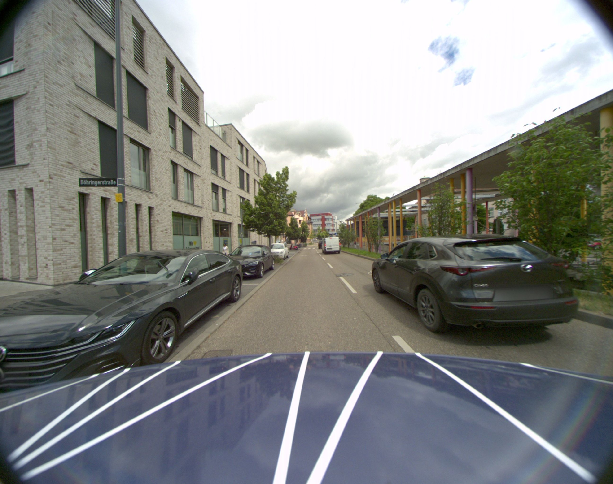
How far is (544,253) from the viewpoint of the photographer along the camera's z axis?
2512 millimetres

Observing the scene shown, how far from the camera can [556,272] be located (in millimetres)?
2240

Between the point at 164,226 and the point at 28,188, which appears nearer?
the point at 28,188

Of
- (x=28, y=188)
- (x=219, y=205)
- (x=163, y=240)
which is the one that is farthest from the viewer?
(x=219, y=205)

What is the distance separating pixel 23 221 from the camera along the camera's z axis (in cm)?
777

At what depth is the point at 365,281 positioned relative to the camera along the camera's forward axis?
25.6 feet

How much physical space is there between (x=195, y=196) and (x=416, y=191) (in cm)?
1876

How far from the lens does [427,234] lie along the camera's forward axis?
891cm

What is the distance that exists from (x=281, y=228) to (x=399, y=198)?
48.0 ft

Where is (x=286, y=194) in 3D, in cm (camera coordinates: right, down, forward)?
(-156, -367, 1592)

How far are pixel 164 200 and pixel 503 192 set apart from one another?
52.2 feet

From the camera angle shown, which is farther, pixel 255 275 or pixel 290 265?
pixel 290 265

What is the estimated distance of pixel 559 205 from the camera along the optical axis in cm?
464

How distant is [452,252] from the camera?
299cm

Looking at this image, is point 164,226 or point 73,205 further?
point 164,226

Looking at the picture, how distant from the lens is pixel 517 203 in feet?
17.8

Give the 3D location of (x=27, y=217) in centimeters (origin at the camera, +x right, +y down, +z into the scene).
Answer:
(-1022, -100, 784)

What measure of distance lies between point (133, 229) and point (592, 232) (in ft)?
53.1

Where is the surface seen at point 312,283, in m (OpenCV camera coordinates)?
(0.17, 1.54, 8.55)

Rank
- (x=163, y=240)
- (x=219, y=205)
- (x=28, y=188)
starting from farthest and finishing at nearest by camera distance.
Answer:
(x=219, y=205), (x=163, y=240), (x=28, y=188)

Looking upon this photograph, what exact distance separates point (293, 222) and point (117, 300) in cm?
3966

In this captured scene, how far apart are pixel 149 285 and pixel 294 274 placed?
7129 millimetres

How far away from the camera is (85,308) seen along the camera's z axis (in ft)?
8.63
